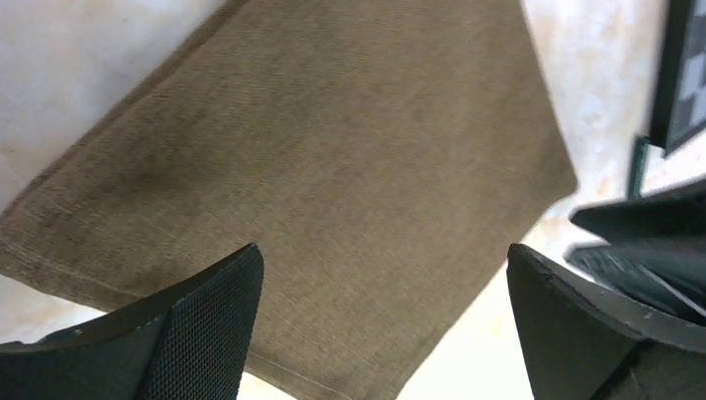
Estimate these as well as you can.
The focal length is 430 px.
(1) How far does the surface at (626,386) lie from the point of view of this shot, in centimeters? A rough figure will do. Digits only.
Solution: 7
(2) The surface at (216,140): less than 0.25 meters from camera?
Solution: Yes.
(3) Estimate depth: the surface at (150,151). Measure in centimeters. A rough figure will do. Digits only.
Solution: 16
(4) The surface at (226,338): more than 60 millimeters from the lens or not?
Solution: Yes.
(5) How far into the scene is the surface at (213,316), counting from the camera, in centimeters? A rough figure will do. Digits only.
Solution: 11
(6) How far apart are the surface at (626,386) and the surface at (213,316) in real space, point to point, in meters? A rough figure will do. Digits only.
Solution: 0.09
